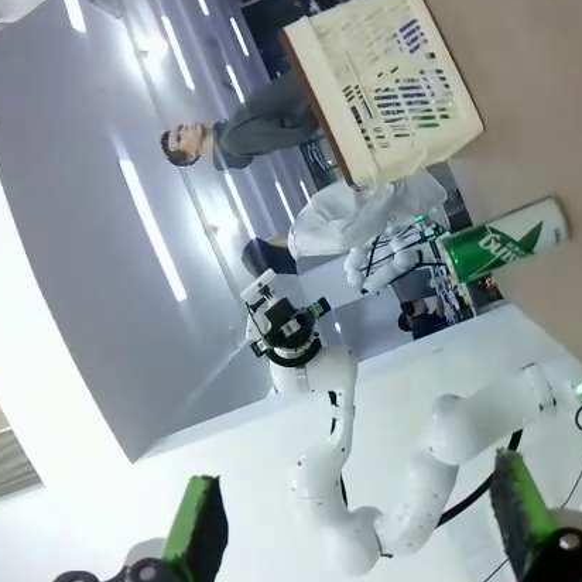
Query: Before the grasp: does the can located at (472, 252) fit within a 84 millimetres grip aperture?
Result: Yep.
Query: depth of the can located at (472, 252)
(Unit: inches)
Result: 20.0
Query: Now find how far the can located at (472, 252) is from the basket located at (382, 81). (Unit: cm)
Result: 29.7
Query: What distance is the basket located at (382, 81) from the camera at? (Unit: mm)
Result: 626
